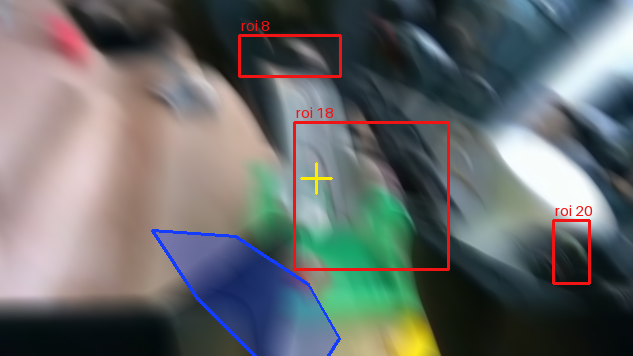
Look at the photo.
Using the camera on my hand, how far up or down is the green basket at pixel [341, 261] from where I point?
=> down by 12.2 cm
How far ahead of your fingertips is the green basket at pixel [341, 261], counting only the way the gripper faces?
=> 15.8 cm
